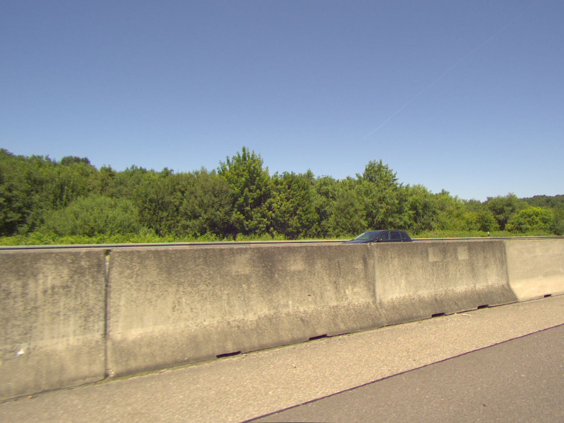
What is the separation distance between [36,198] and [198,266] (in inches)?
1445

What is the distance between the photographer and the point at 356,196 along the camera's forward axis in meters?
56.5

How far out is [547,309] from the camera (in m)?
5.73

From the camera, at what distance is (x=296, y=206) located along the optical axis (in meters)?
43.2

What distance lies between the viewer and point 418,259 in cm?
561

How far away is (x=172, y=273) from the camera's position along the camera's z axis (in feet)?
12.3

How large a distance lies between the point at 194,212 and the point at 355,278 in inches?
1463

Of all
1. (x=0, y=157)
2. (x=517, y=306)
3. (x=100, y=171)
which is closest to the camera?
(x=517, y=306)

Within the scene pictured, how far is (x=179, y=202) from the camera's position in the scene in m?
44.0

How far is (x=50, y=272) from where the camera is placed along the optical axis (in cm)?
326

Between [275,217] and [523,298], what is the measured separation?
1364 inches

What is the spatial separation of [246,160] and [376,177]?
2508 cm

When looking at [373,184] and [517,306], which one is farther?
[373,184]

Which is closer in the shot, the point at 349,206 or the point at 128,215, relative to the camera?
the point at 128,215

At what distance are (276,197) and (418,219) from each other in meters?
29.8

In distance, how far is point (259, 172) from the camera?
42.4 metres

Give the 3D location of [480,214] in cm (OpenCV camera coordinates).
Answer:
(2766, 37, 4739)

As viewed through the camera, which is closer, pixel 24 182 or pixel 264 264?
pixel 264 264

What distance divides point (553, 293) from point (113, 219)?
27709 millimetres

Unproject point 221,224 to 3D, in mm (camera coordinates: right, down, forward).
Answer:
(-6781, 1375, 39264)

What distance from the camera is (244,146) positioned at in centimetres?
4223

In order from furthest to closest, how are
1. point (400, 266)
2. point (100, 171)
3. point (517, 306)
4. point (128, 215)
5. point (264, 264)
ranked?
1. point (100, 171)
2. point (128, 215)
3. point (517, 306)
4. point (400, 266)
5. point (264, 264)

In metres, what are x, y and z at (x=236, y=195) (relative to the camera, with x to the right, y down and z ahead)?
(-5.26, -1.82, 40.69)
